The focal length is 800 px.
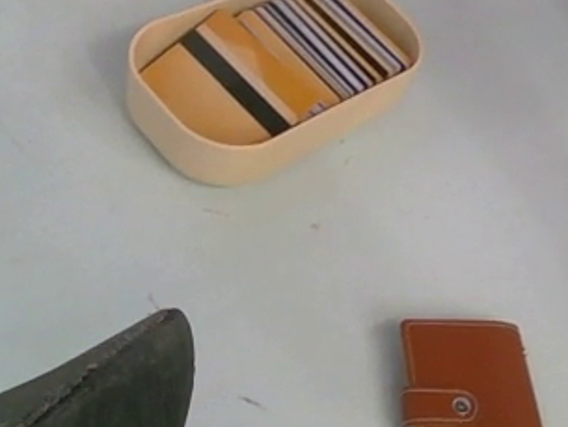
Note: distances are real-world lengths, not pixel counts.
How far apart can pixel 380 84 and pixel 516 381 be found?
199 millimetres

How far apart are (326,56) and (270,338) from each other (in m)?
0.183

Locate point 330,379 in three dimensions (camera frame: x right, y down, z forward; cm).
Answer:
(2.5, 8.7, 42.1)

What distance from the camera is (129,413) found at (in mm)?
122

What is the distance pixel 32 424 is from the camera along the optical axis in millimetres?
97

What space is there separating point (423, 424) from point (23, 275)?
21.0 centimetres

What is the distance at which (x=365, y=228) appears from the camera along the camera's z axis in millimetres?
483

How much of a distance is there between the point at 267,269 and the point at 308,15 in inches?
6.87

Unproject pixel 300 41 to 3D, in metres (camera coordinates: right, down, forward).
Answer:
(0.012, -0.106, 0.505)

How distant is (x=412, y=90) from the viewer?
56.1 centimetres

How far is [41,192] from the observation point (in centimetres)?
44.6

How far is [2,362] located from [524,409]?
259mm

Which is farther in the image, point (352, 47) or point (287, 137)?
point (352, 47)

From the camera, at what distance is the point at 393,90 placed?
0.515 m

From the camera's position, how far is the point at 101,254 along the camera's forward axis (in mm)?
434

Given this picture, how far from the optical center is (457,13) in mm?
623

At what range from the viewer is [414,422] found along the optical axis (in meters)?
0.395

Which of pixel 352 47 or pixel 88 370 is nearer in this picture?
pixel 88 370

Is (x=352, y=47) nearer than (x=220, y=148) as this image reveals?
No

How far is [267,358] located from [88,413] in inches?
12.43

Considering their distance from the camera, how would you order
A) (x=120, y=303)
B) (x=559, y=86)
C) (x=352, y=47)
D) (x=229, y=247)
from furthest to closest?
(x=559, y=86) > (x=352, y=47) > (x=229, y=247) > (x=120, y=303)

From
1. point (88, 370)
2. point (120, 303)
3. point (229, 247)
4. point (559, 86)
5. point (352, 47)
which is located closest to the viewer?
point (88, 370)

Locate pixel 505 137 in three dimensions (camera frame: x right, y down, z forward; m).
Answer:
(0.159, -0.055, 0.557)
